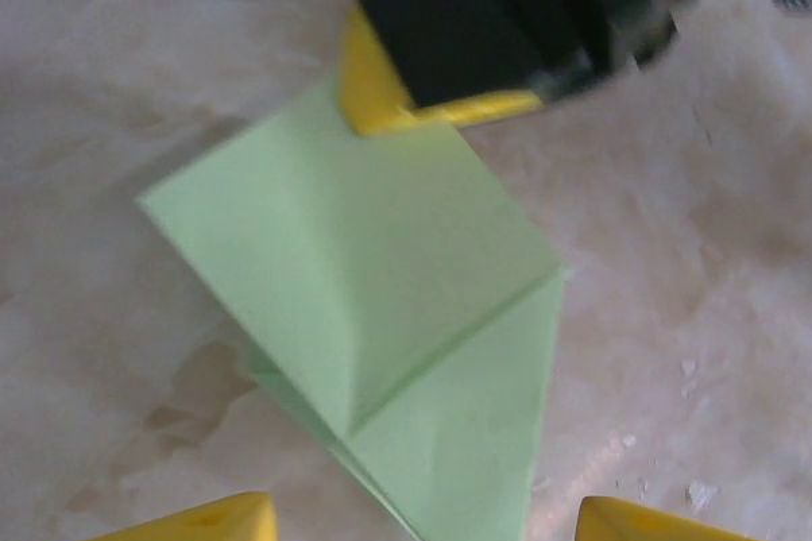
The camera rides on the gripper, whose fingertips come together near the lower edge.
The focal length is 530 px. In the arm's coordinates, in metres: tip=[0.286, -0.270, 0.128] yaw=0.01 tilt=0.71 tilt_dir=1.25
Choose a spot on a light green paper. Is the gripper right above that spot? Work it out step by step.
Light green paper: pixel (391, 283)
Where the gripper would land: (345, 479)
Offset right in the picture ≈ 0.008 m
Offset up in the picture ≈ 0.065 m
Picture right, in the arm's axes = (cos(yaw), sin(yaw)) = (cos(0.01), sin(0.01)) = (1.000, 0.010)
Picture up, in the arm's axes = (-sin(yaw), cos(yaw)) = (-0.010, 1.000)
Move = offset right * picture right + offset up * picture up = 0.008 * (1.000, 0.010) + 0.065 * (-0.010, 1.000) = (0.007, 0.065) m
Target = tip + move = (0.286, -0.270) + (0.007, 0.065) = (0.293, -0.205) m
Distance to move = sqrt(0.007^2 + 0.065^2) = 0.065 m
Lined up (within 0.02 m)? 0.065 >= 0.02, so no
